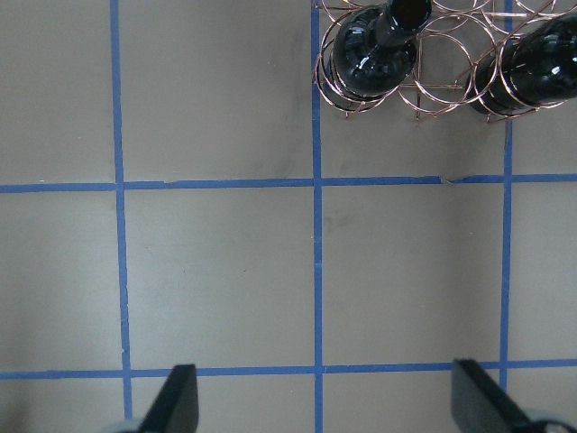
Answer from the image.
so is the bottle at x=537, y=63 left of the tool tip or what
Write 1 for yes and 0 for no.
0
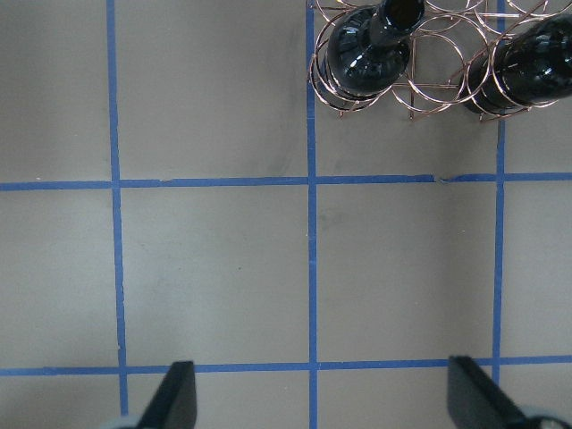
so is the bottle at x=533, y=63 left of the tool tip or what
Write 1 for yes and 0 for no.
0
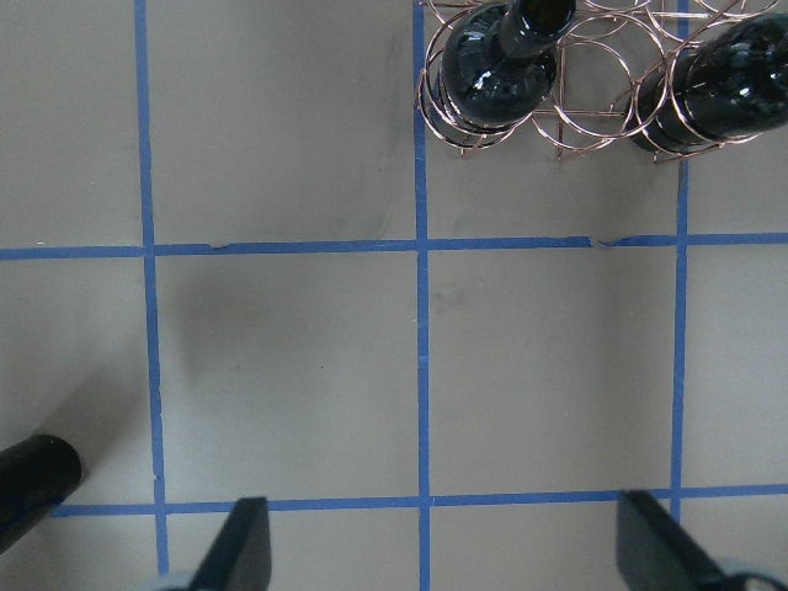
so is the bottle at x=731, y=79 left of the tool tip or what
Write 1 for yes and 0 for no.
0
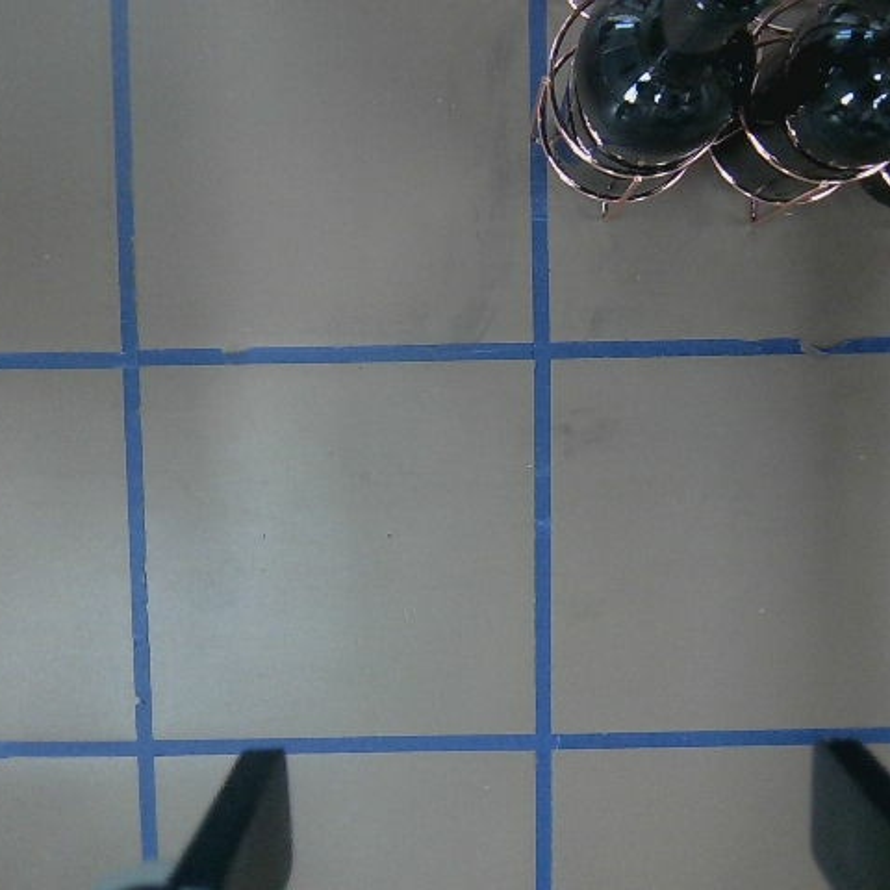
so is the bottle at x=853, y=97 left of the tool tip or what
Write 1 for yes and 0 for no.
0
